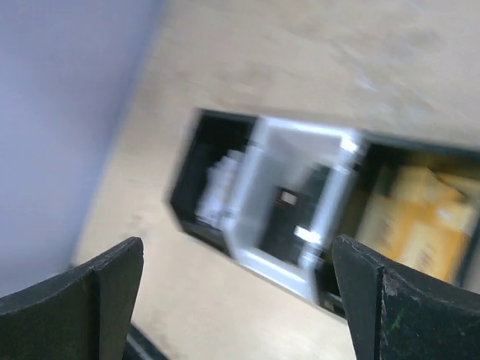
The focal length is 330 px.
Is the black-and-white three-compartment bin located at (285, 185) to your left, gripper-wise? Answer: No
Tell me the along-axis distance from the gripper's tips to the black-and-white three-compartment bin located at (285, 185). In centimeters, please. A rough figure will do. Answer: 21 cm
